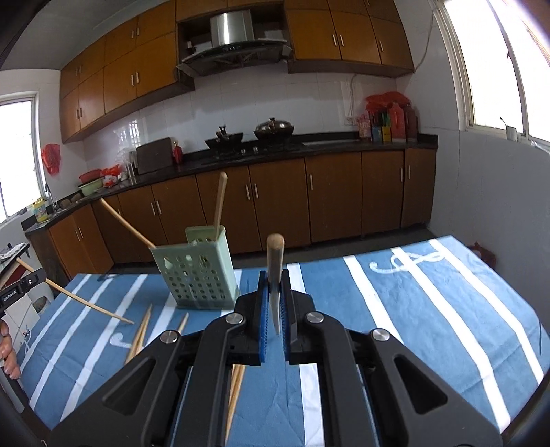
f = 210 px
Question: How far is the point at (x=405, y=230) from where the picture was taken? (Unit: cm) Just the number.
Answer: 165.6

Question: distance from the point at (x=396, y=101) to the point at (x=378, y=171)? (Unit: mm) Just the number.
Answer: 761

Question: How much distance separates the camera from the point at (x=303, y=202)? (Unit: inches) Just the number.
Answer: 58.2

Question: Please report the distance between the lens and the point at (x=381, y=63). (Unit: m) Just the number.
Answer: 1.213

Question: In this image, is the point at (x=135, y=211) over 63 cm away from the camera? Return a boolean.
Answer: True

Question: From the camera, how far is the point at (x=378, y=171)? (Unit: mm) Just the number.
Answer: 1388

